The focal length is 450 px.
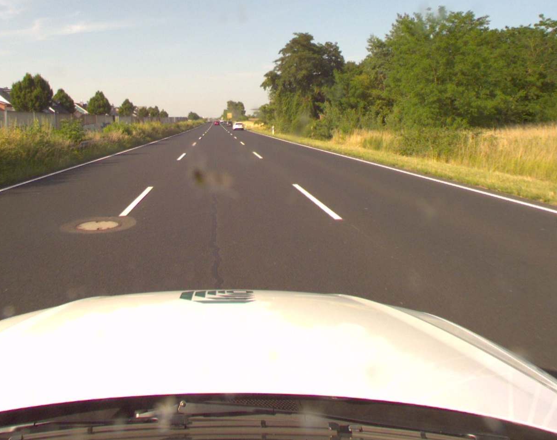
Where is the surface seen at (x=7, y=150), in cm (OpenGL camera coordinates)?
(-773, 185, -1173)

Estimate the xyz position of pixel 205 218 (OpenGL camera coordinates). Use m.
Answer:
(-1.19, 0.02, -7.18)

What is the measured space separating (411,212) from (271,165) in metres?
8.48

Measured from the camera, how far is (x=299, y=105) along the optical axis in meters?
53.4

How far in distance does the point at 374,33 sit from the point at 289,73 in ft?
33.1

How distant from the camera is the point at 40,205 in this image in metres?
8.12

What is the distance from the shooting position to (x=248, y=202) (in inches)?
346

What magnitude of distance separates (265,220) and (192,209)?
152 cm

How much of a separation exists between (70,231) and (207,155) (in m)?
14.5

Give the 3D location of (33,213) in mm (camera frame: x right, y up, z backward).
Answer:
(-4308, 59, -7493)

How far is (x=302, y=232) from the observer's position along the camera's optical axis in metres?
6.47

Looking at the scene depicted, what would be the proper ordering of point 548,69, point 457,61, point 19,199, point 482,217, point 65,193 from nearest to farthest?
point 482,217 → point 19,199 → point 65,193 → point 457,61 → point 548,69

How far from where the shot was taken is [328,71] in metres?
52.1

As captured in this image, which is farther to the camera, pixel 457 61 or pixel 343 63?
pixel 343 63

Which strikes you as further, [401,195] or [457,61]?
[457,61]

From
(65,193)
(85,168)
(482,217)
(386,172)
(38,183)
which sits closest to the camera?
(482,217)

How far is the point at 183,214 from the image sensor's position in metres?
7.42

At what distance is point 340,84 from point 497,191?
126 feet

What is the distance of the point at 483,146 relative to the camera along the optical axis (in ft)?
72.1

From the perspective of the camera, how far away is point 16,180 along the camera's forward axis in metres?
11.5

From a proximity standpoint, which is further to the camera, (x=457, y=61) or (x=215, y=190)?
(x=457, y=61)

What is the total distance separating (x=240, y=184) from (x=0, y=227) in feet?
18.8

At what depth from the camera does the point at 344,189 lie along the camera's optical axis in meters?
10.4
